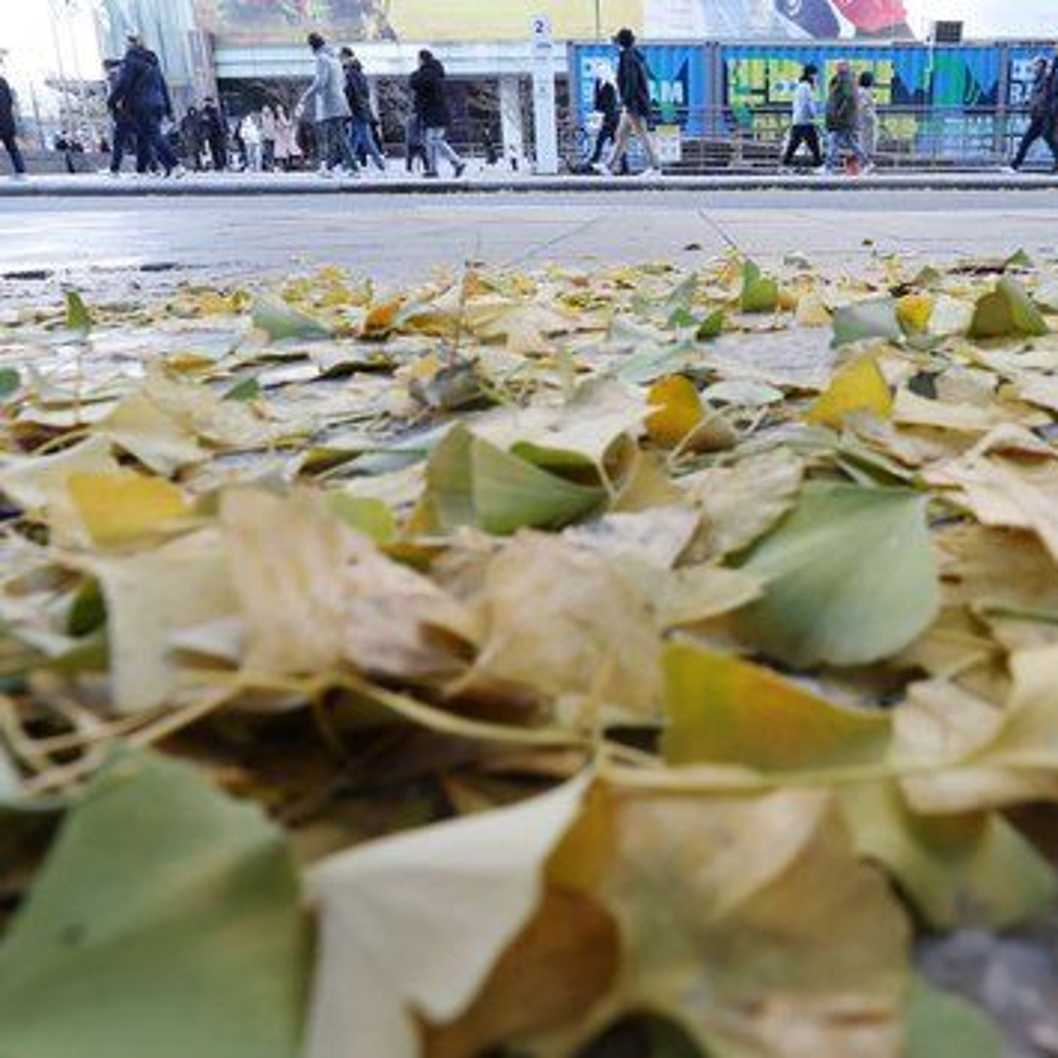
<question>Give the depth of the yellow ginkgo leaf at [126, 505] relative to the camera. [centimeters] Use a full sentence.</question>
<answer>The yellow ginkgo leaf at [126, 505] appears at a camera distance of 67.8 centimeters.</answer>
